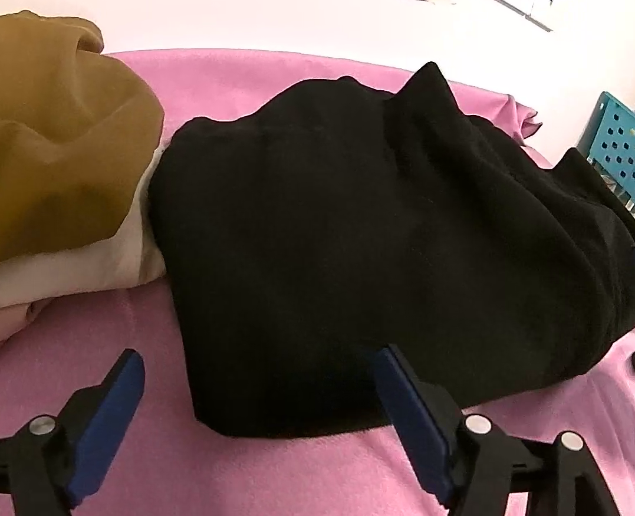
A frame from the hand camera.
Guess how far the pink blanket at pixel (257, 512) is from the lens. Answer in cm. Roughly 11.9 cm
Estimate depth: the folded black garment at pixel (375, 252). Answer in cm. Roughly 16.5 cm
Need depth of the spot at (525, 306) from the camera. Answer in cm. Roughly 17.2 cm
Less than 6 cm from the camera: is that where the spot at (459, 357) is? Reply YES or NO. NO
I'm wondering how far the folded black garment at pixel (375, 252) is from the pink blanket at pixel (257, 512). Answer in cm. Roughly 12.5 cm
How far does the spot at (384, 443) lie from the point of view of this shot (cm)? Roughly 15.3 cm
